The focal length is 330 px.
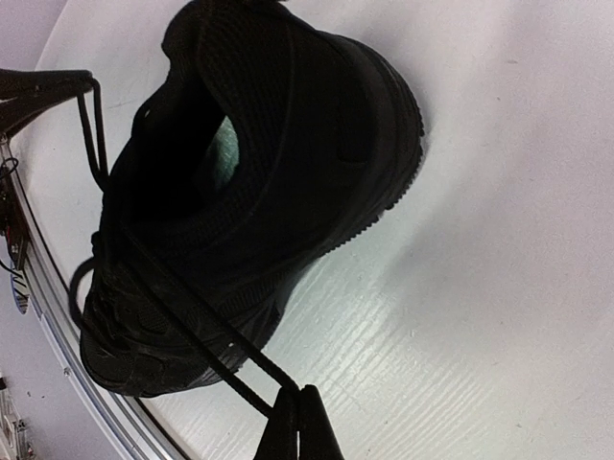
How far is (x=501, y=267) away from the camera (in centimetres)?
14.1

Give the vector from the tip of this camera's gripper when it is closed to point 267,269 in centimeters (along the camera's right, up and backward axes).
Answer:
(-1.5, 3.7, -2.9)

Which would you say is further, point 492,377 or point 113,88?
point 113,88

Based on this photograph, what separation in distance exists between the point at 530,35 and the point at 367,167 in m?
0.131

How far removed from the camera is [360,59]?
0.353 ft

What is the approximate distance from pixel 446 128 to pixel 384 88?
0.057 metres

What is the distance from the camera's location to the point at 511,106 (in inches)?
5.37

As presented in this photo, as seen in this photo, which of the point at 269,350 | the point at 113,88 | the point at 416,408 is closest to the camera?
the point at 416,408

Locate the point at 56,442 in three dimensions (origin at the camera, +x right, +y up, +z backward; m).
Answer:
(-0.405, -0.352, -0.365)

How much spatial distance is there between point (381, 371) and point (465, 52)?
18.0 centimetres

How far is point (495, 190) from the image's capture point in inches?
5.60

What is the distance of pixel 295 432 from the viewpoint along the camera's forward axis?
67 mm

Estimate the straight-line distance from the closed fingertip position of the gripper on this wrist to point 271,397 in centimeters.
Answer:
12.0

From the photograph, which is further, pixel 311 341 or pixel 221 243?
pixel 311 341

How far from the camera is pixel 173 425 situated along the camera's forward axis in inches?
9.49

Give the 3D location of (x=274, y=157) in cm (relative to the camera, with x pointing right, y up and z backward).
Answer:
(-0.7, 2.0, -8.9)

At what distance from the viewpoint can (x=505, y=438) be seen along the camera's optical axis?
13.5 cm

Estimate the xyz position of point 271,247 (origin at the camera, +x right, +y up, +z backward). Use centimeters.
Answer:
(-1.0, -0.6, -11.3)

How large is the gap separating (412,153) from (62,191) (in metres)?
0.370

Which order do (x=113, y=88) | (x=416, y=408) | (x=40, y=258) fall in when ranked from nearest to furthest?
(x=416, y=408)
(x=113, y=88)
(x=40, y=258)

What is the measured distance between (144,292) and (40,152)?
0.399 metres

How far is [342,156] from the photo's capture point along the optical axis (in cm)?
10.6

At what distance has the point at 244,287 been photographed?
0.415ft

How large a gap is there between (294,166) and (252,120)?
0.019 m

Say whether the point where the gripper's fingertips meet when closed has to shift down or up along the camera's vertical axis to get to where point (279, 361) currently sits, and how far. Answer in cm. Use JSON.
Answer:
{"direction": "down", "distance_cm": 3.0}

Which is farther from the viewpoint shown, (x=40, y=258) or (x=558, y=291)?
(x=40, y=258)

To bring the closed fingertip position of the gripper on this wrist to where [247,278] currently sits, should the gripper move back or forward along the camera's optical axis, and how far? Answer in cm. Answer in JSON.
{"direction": "forward", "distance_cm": 2.9}
